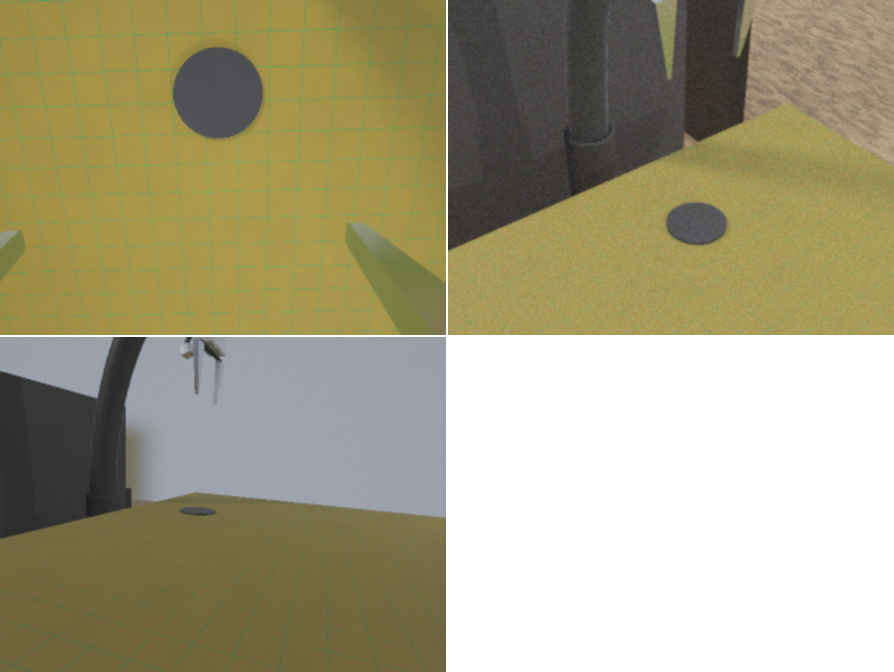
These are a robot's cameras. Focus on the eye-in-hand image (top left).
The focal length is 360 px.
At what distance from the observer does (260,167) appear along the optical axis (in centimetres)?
40.4

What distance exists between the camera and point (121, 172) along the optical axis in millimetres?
404

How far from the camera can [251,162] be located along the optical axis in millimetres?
402

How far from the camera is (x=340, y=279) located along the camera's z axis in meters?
0.45

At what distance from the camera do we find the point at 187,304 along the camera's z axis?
18.11 inches

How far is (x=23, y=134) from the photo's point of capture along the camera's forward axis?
390mm

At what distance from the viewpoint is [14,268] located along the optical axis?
1.450ft
